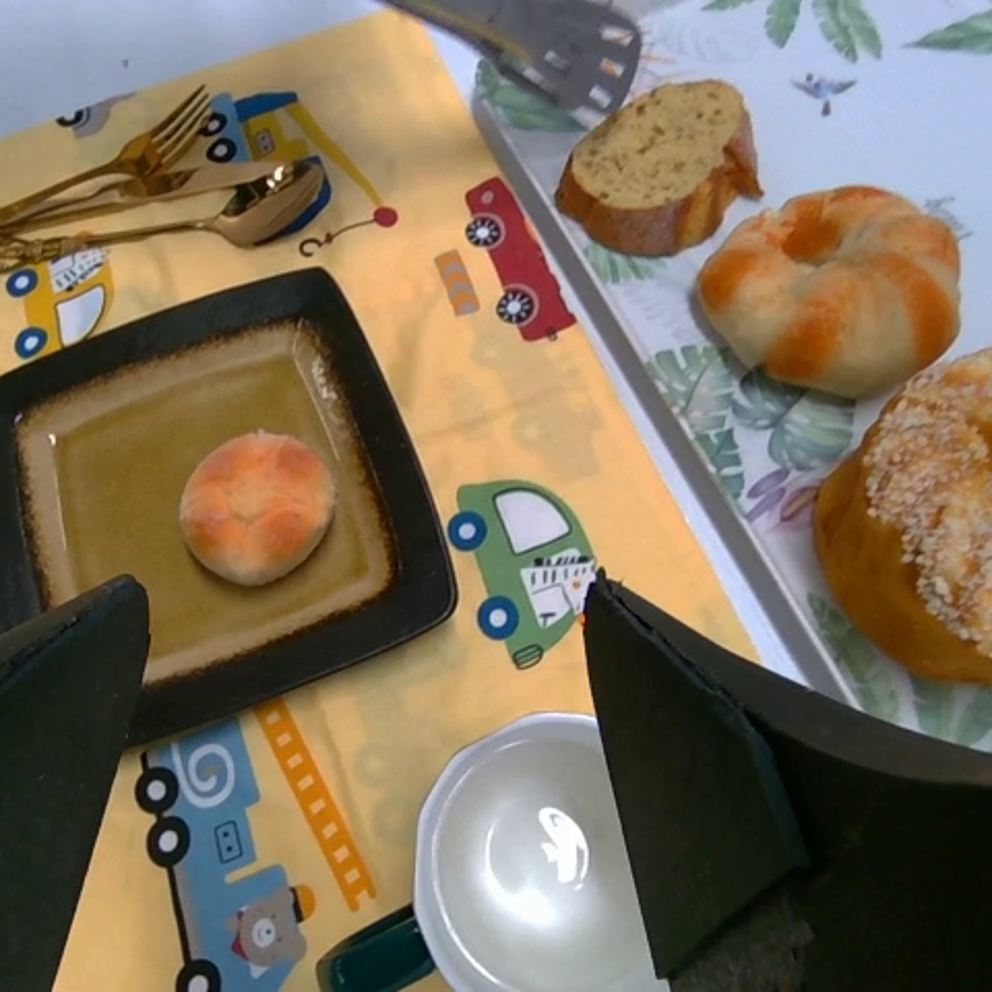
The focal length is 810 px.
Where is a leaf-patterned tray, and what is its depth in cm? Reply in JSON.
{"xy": [978, 125], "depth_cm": 42.4}
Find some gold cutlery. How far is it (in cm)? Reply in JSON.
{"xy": [89, 207], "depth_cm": 46.0}
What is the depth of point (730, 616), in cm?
34.6
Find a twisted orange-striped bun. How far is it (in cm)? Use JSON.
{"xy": [833, 259], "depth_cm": 36.5}
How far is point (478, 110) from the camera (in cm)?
45.5
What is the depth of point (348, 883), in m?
0.32
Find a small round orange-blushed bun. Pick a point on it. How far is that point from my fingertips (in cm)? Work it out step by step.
Where the fingertips would meet: at (365, 598), depth ≈ 14.9 cm
Small round orange-blushed bun: at (257, 505), depth ≈ 33.8 cm
Ahead = object depth − fingertip depth = 33.8 − 14.9 = 18.9 cm
Right of the fingertips ≈ -5.3 cm
Down from the fingertips ≈ -1.8 cm
Total distance = √(ahead² + right² + down²) = √(18.9² + (-5.3)² + (-1.8)²) = 19.7 cm
